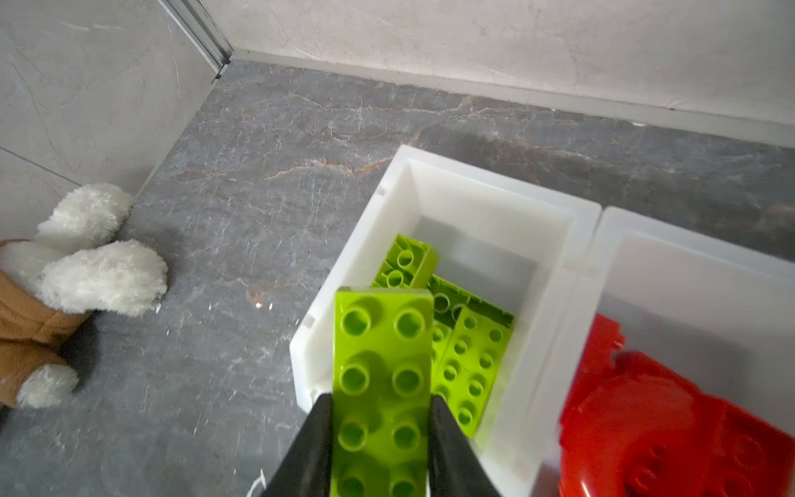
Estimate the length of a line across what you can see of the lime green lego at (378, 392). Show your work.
Physical size ≈ 2.9 cm
Endpoints: (332, 391), (430, 394)
Apparent size = sqrt((430 - 332)^2 + (394 - 391)^2) = 98 px
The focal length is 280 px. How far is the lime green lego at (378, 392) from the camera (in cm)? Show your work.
Depth = focal length * physical size / apparent size = 280 * 2.9 / 98 = 8.3 cm
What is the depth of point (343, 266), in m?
0.171
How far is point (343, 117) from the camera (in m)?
0.323
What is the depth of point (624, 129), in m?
0.230
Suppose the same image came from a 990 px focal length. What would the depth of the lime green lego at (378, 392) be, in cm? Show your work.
Depth = focal length * physical size / apparent size = 990 * 2.9 / 98 = 29.3 cm
